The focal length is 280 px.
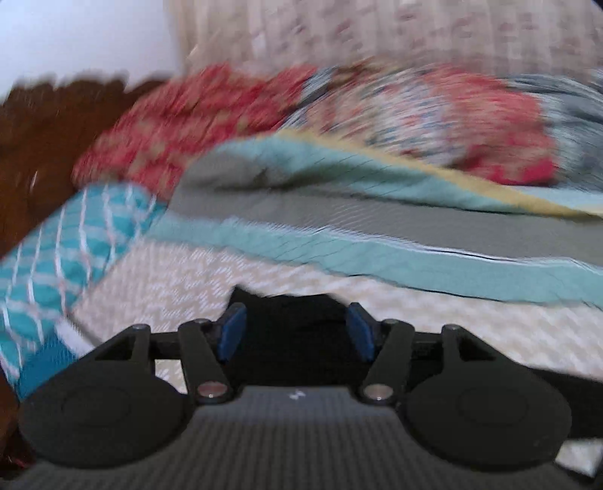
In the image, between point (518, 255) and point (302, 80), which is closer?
point (518, 255)

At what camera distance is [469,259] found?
0.355 meters

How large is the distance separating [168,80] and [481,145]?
126.0cm

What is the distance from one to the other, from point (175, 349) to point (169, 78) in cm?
139.0

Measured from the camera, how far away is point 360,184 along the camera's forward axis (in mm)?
525

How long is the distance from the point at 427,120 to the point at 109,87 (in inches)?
43.11

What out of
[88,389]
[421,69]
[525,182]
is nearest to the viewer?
[88,389]

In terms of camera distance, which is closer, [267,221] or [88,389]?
[88,389]

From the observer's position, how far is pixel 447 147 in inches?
17.76

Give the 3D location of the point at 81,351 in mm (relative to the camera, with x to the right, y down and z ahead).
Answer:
(-376, 190, 355)

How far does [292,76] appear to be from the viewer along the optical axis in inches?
32.25

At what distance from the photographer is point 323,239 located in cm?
46.3

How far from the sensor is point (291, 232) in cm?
50.6

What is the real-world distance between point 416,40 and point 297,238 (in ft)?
3.185

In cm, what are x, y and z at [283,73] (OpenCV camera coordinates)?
(-4.8, -59.1, 86.0)

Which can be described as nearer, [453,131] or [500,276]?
[500,276]

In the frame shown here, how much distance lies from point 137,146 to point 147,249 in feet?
1.264

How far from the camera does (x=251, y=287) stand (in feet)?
1.353

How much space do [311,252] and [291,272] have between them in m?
0.050

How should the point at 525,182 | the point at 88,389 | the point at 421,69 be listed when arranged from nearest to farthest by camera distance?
the point at 88,389 < the point at 525,182 < the point at 421,69

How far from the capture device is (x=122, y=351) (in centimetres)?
7.2

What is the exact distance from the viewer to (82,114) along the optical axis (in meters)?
0.711

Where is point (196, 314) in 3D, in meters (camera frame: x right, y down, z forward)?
(-0.144, 0.104, 0.379)
